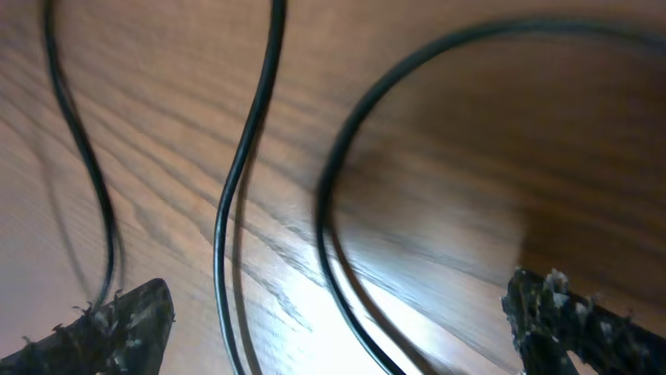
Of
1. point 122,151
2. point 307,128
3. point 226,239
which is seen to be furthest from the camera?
point 122,151

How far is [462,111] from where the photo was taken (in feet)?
0.35

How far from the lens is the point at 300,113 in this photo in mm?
131

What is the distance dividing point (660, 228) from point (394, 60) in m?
0.09

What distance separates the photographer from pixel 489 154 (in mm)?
106

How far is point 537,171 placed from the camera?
0.332ft

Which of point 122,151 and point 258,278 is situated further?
point 122,151

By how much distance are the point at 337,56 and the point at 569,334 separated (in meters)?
0.11

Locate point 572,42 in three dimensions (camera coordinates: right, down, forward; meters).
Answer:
(0.068, -0.040, 0.094)

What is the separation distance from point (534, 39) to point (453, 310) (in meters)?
0.09

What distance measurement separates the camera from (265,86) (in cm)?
13.6

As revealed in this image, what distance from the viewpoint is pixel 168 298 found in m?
0.10

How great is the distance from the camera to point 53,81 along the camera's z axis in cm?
19.4

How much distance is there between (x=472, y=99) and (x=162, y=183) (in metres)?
0.14

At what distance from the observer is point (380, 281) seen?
12.5 cm

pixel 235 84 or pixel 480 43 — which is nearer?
pixel 480 43

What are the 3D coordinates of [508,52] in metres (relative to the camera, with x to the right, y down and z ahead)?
(0.054, -0.040, 0.101)
